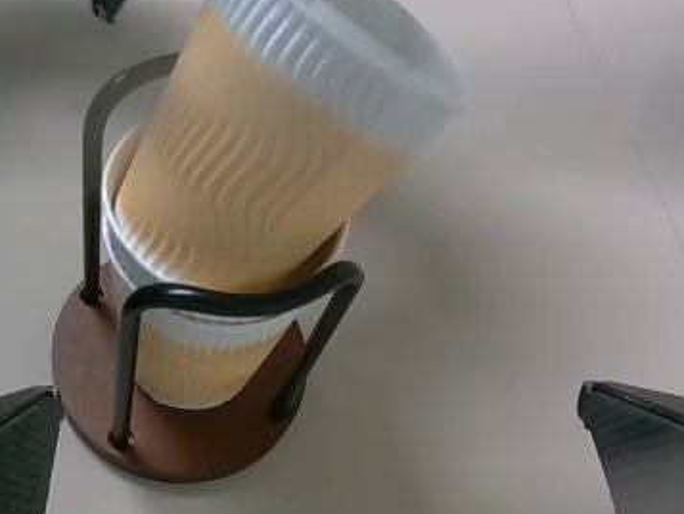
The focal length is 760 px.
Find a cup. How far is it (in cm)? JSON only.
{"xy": [305, 91], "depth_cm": 15.5}
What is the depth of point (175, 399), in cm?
27.4
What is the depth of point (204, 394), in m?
0.27
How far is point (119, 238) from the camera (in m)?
0.21
